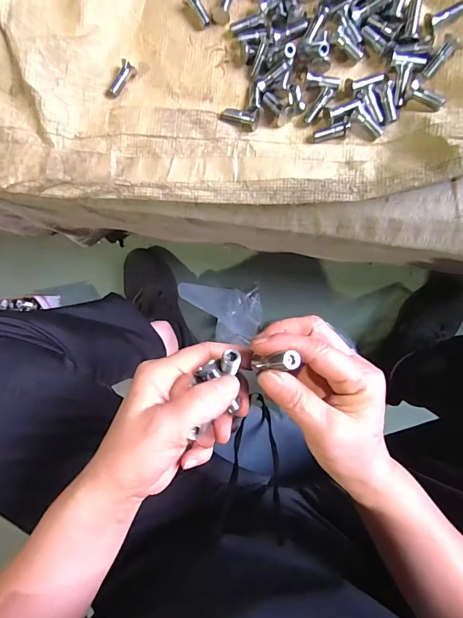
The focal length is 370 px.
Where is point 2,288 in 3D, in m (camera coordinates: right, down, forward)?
(-0.463, -0.042, 0.756)

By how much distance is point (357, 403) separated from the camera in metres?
0.228

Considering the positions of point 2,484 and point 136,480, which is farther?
point 2,484

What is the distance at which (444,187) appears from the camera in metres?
0.371

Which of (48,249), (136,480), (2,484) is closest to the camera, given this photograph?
(136,480)

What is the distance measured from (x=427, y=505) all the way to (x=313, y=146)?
0.324m

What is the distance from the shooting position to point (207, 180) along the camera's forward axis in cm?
38.2

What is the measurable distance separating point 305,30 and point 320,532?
1.628ft

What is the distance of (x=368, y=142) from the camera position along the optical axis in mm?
373

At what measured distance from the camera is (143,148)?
384mm

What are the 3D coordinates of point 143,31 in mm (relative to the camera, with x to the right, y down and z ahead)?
(-96, -302, 408)

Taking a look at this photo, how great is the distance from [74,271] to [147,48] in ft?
1.504

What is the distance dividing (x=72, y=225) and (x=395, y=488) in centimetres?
55.3

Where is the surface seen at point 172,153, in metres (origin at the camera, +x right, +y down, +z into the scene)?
(-0.060, -0.158, 0.381)

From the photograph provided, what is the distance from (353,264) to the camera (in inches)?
26.87

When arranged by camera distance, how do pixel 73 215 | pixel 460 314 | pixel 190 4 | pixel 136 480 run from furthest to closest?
pixel 460 314 → pixel 73 215 → pixel 190 4 → pixel 136 480

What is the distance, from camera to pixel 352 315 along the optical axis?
683mm

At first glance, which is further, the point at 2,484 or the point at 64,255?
the point at 64,255

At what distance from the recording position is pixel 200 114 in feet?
1.272

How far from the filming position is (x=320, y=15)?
1.217 feet

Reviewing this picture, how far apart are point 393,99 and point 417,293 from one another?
388mm

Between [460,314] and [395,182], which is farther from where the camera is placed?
[460,314]

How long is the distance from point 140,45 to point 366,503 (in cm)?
48.5
